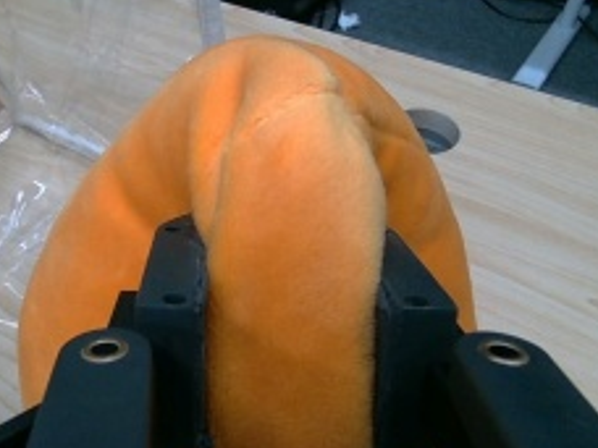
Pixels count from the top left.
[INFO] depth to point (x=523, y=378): 0.068 meters
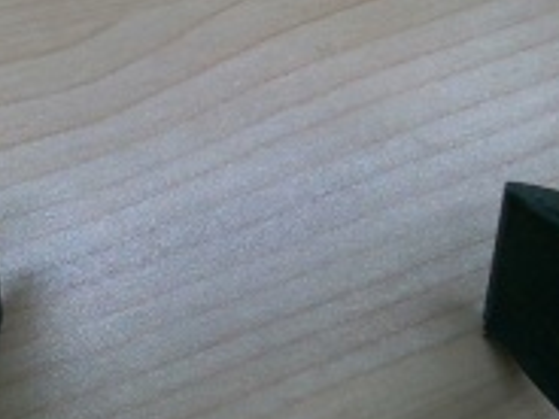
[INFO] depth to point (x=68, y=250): 0.111 meters
